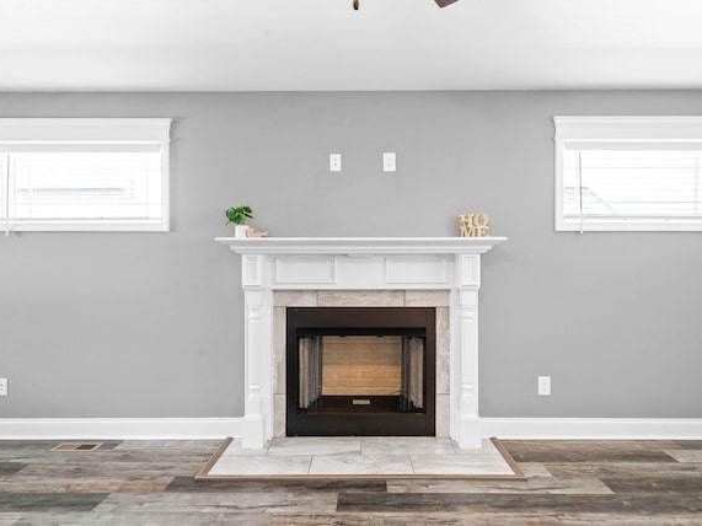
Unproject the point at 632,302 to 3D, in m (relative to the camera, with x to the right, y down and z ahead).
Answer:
(1.83, 0.26, 3.75)

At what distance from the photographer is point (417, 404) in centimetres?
376

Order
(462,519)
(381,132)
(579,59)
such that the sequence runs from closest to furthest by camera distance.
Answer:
(462,519)
(579,59)
(381,132)

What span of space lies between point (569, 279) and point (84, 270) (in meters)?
3.17

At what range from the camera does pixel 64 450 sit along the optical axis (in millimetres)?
3579

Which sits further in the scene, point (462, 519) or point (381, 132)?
point (381, 132)

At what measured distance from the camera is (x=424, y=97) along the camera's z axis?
3787mm

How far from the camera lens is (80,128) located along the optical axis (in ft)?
12.5

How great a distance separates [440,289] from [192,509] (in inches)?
74.7

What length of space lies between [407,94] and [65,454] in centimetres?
306

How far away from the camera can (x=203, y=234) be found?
3830 millimetres

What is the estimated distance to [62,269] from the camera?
3846 mm

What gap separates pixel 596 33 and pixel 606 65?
1.61ft

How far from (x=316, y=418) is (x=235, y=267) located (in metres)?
1.11

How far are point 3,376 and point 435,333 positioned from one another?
282cm

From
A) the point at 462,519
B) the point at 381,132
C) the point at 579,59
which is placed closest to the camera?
the point at 462,519

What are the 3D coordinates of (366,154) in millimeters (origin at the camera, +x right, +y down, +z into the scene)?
(105, -710, 3799)

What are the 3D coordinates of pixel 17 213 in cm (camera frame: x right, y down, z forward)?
(-218, -33, 386)

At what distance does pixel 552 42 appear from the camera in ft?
9.81

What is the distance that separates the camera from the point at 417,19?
9.07 ft

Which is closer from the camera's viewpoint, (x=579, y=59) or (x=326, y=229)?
(x=579, y=59)

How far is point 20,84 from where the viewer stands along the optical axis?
146 inches

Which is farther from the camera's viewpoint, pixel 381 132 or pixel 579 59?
pixel 381 132
